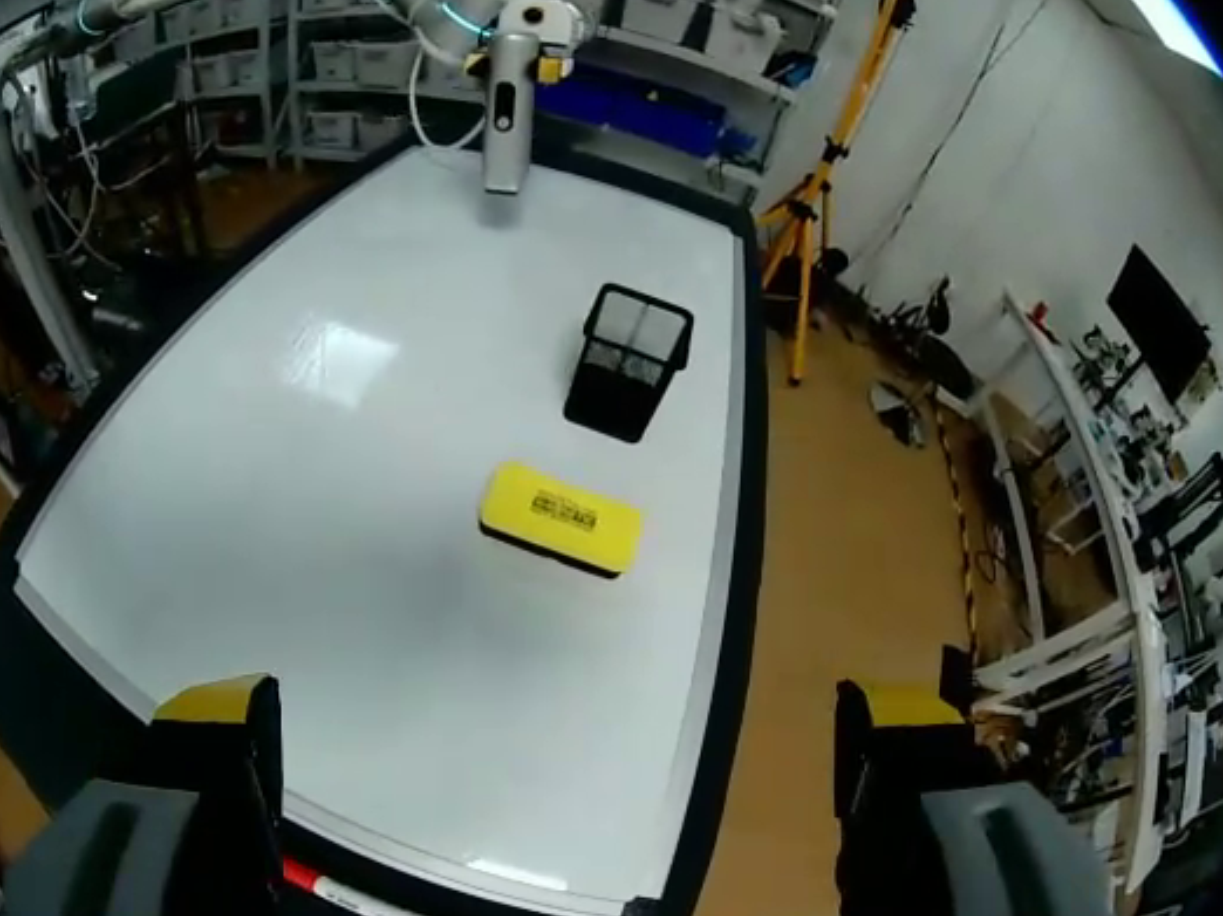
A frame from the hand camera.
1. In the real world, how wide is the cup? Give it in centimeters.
about 6.9 centimeters
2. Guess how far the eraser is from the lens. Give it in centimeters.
about 34.2 centimeters
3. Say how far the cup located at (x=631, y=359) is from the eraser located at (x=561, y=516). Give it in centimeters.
about 12.2 centimeters
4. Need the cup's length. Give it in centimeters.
about 12.1 centimeters
